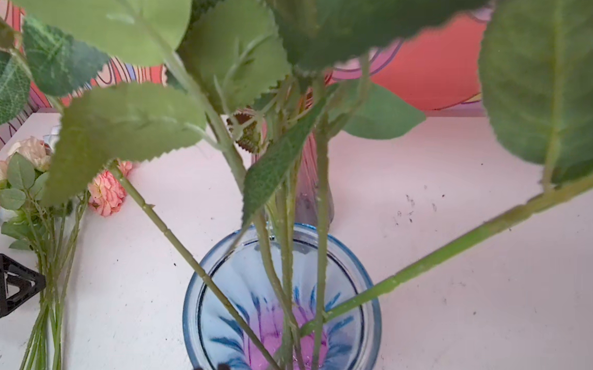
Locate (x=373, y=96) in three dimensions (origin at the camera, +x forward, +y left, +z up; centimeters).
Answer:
(15.3, -2.8, 3.3)

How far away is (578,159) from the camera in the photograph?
0.11 metres

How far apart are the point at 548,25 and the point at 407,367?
336 mm

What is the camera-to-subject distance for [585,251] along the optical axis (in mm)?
448

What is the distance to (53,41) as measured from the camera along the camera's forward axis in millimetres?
89

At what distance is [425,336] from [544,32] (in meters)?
0.34

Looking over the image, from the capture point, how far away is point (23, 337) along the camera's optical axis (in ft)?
1.27

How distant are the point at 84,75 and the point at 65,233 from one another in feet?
1.66

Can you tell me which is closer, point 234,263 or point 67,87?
point 67,87

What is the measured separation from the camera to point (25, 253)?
1.532ft

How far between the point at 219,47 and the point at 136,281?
419 millimetres

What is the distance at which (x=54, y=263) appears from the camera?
43.3 centimetres

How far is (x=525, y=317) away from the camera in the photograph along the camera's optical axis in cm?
40.4

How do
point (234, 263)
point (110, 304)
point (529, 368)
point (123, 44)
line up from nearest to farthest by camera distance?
point (123, 44) → point (234, 263) → point (529, 368) → point (110, 304)

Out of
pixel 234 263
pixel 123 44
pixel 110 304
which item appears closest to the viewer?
pixel 123 44

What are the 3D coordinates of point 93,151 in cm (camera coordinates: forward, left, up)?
(8.4, 5.5, 0.9)

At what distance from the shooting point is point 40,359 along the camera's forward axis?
36.6 centimetres

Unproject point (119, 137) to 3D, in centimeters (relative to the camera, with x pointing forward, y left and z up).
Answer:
(8.9, 5.0, 1.3)

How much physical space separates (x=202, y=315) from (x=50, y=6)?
160 mm

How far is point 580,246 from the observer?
451 mm

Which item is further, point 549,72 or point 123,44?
point 549,72

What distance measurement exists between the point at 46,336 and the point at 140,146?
44.8 cm

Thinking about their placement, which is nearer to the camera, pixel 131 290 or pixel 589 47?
pixel 589 47
